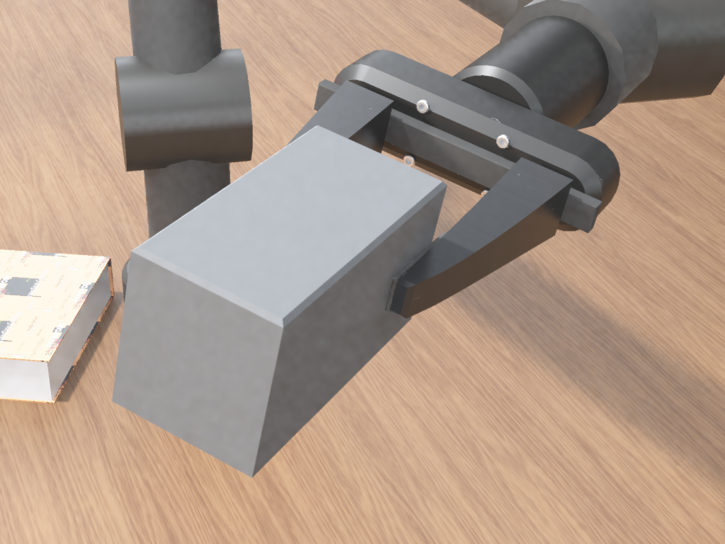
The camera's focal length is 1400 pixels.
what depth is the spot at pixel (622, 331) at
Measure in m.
Around 1.004 metres.
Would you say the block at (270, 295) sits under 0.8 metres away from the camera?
Yes.
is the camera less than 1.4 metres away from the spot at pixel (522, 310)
Yes.
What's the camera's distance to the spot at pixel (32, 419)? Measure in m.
Around 0.906 metres.
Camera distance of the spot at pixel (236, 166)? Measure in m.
Around 1.242 metres.
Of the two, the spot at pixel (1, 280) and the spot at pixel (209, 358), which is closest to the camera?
The spot at pixel (209, 358).
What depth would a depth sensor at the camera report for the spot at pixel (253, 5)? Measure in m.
Around 1.624 metres.
